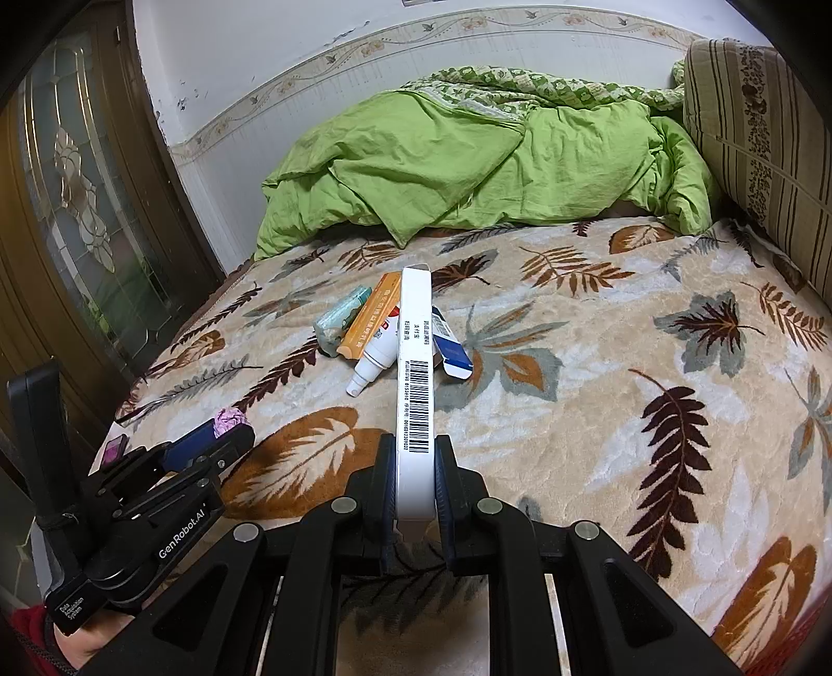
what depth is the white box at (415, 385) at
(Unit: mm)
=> 120 mm.
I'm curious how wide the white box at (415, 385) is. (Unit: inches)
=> 0.5 in.
